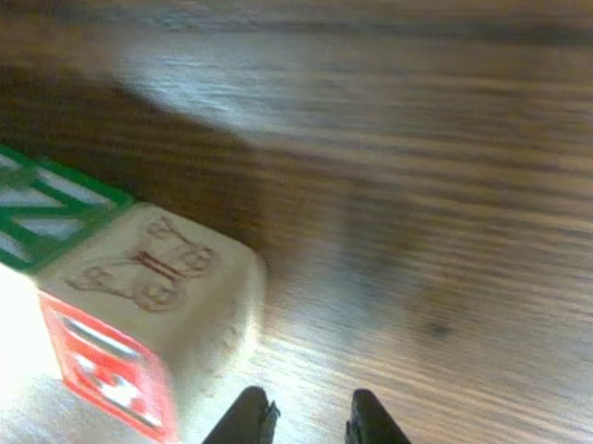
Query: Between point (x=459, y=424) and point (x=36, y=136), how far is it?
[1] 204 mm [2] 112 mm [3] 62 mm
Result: [2]
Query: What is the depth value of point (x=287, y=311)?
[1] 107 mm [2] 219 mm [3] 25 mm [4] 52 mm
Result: [1]
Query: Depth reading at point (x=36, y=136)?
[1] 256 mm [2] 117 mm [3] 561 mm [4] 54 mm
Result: [2]
